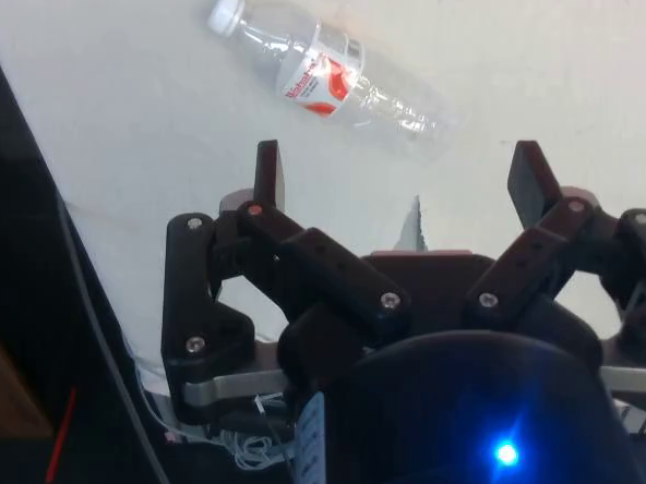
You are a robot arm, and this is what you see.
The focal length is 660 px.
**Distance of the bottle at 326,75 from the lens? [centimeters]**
Somewhere near 52.8 cm.

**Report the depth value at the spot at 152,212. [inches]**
Estimated at 28.1 in.

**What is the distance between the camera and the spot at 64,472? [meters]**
Maybe 1.121 m.

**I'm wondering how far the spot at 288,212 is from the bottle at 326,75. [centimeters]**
That's roughly 21.1 cm.

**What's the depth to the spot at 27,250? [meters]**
Maybe 1.488 m.

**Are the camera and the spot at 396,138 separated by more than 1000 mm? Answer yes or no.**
No

